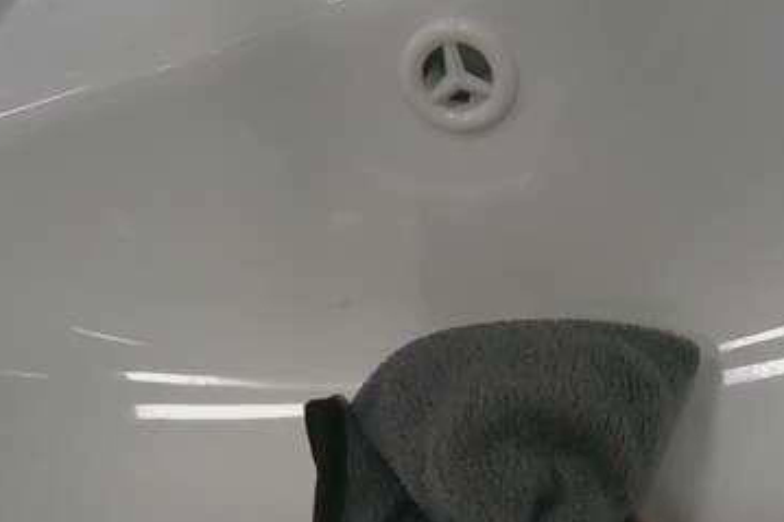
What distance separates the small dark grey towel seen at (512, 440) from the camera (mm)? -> 175 millimetres
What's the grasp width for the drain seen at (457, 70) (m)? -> 0.029 metres
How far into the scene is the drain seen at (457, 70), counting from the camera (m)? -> 0.204 metres
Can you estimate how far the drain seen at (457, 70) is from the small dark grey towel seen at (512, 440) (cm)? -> 9.2 centimetres
